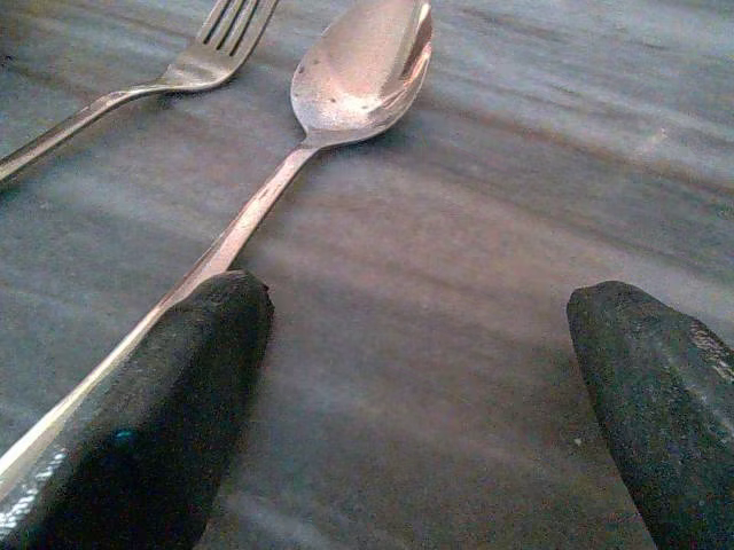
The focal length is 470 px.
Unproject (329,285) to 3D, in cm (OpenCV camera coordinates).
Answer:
(-0.9, 0.5, 11.1)

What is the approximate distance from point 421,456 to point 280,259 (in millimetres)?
56

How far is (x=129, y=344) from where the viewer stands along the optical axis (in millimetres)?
98

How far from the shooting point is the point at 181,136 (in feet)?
0.454

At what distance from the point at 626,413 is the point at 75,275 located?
11.7 centimetres

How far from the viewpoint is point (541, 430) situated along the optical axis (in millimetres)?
94

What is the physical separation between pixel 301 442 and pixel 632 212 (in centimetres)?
11.4

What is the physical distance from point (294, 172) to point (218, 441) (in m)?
0.077

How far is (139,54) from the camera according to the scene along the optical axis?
0.535 ft

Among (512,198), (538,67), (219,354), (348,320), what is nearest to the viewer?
(219,354)

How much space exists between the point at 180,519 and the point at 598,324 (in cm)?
7.4

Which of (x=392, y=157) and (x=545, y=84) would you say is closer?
(x=392, y=157)

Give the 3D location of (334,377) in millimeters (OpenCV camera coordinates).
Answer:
(-7, 24, 97)

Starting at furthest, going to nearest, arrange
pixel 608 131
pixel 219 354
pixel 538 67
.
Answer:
1. pixel 538 67
2. pixel 608 131
3. pixel 219 354

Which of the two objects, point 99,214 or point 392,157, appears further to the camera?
point 392,157

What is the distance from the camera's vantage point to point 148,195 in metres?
0.123

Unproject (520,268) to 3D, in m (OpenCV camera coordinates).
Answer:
(0.039, 0.001, 0.119)

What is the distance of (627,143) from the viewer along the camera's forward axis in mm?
155

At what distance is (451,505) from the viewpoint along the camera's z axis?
0.084 metres

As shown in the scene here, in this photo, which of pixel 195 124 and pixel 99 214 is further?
pixel 195 124

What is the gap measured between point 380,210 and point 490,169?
0.129 ft

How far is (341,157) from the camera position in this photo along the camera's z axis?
5.39 inches

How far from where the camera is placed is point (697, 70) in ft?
0.614
